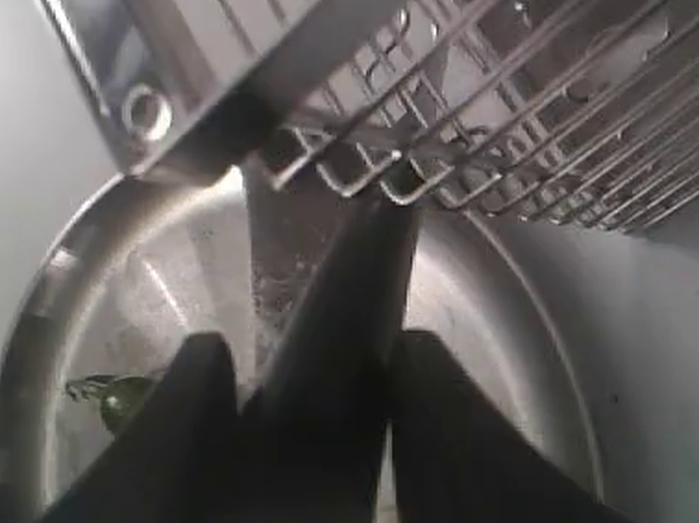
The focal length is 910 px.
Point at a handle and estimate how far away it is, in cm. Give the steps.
Pixel: (320, 372)
Edge pixels: (267, 376), (382, 393)
Apparent size = sqrt((382 - 267)^2 + (393 - 376)^2) = 116 px
Physical size ≈ 1.4 cm
Distance = focal length * physical size / apparent size = 910 * 1.4 / 116 = 11.0 cm
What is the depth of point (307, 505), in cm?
10.5
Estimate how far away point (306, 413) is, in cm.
10.9
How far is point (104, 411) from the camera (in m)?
0.366
